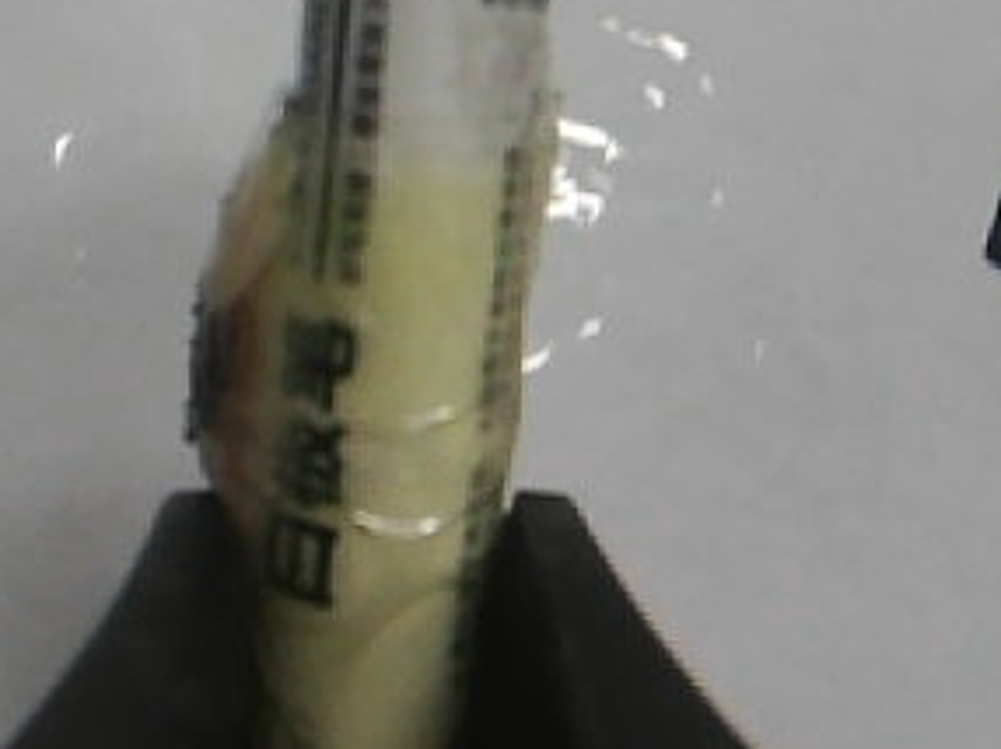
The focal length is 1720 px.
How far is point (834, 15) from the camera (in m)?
0.21
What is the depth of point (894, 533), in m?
0.21
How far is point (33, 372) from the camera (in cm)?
19.2
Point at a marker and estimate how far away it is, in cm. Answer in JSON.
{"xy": [365, 278], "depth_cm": 10.9}
